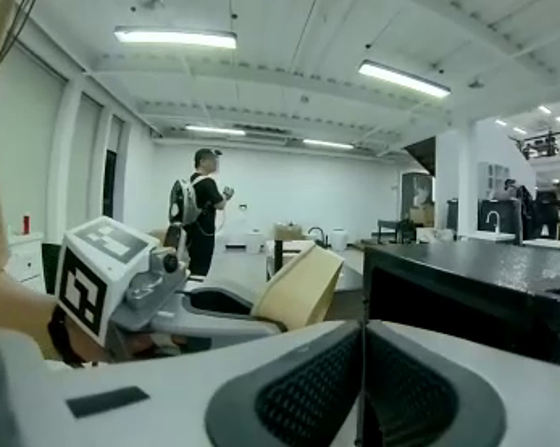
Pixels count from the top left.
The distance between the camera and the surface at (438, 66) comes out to 2.2 m.
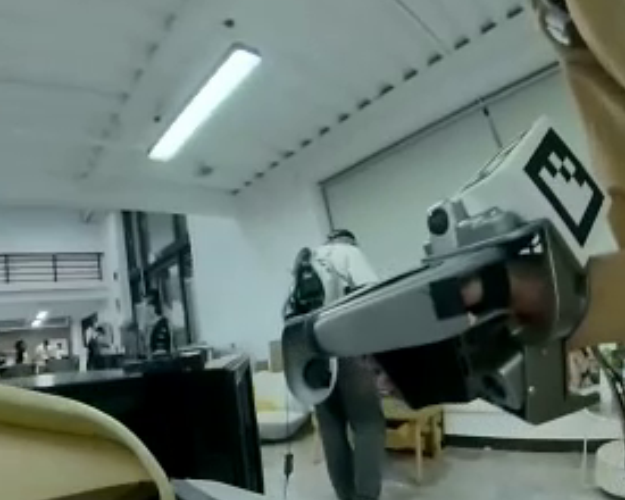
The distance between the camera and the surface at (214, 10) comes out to 1.8 m.
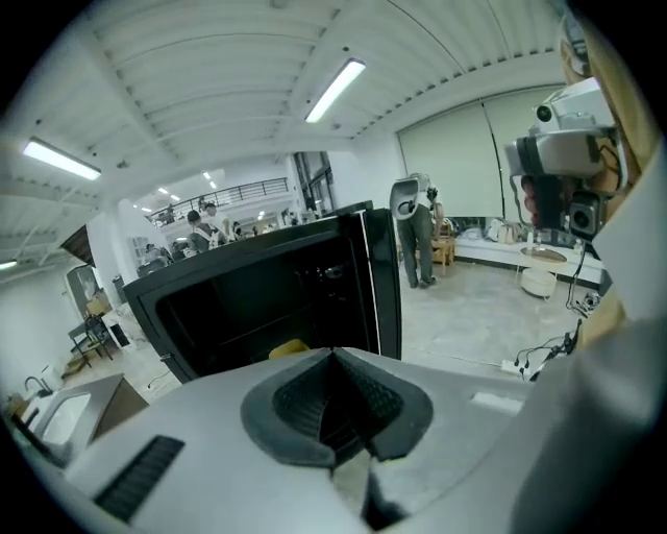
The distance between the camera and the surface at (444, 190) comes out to 2.4 m.
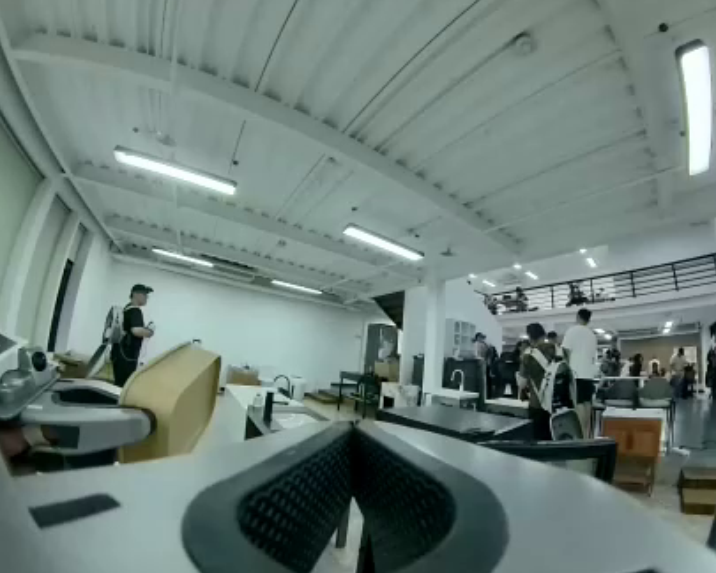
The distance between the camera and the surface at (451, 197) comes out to 2.7 m.
